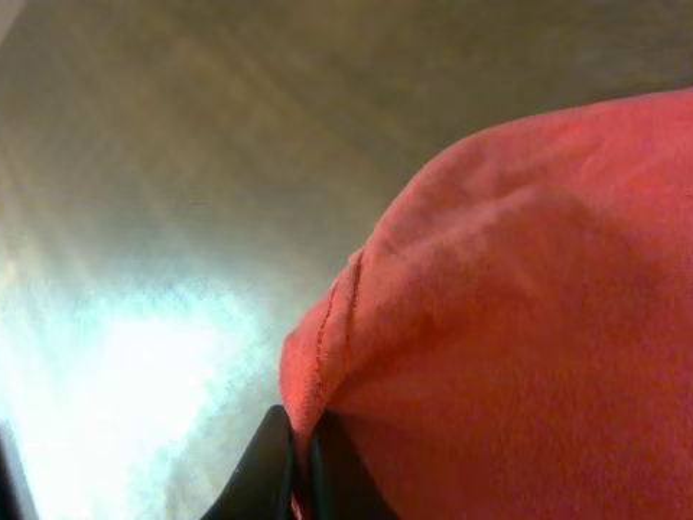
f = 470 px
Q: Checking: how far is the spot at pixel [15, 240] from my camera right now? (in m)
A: Roughly 0.356 meters.
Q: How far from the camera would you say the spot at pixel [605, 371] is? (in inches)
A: Roughly 6.0 inches from the viewpoint.
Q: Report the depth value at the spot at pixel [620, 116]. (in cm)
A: Estimated at 18.4 centimeters.
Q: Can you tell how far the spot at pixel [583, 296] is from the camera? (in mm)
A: Roughly 160 millimeters.
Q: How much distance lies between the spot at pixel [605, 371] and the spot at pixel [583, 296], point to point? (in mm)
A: Estimated: 24 millimeters.
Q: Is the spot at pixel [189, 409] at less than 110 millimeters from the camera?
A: Nope.
